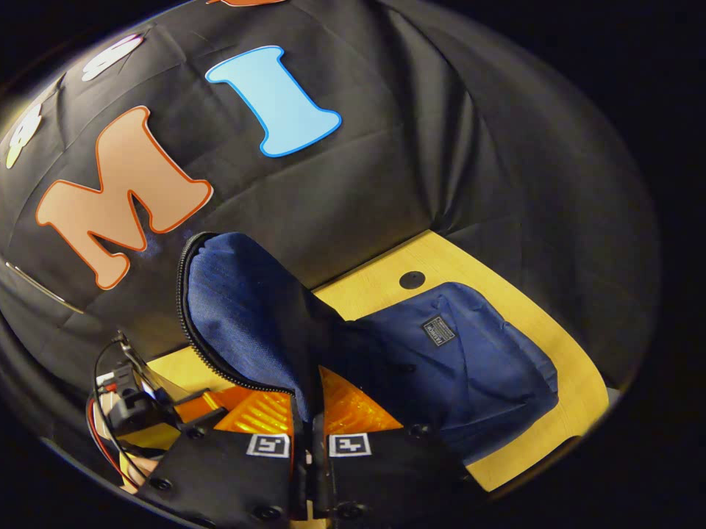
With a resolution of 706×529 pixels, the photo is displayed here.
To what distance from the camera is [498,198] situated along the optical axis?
19.64 inches

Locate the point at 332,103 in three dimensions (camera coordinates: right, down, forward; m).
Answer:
(-0.019, -0.327, 0.327)

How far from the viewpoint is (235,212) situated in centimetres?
37.2

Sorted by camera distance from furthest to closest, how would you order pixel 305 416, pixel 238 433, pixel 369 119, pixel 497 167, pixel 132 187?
pixel 497 167, pixel 369 119, pixel 132 187, pixel 305 416, pixel 238 433

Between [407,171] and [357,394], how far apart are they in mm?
463

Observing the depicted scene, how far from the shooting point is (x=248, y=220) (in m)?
0.389

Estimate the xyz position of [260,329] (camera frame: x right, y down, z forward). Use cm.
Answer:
(-4.0, 3.3, 9.4)

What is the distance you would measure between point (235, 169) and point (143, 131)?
20.5cm

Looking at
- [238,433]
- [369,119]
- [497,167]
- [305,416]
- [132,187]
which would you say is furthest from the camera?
[497,167]

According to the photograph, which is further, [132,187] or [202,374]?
[202,374]

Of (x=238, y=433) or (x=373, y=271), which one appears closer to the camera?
(x=238, y=433)

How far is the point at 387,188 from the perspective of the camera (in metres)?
0.453

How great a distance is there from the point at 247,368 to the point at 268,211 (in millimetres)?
364

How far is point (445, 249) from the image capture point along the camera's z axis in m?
0.482

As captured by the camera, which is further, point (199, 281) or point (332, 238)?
point (332, 238)

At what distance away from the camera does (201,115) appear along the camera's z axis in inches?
10.12

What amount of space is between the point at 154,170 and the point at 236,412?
0.426 meters

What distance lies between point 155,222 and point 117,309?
0.317m

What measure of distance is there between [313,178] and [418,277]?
28.8 cm

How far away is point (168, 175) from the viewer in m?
0.280

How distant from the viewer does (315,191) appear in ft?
1.330

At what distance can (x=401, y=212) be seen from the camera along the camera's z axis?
0.500 m

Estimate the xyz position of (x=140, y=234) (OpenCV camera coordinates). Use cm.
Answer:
(-38.4, -6.8, 29.8)
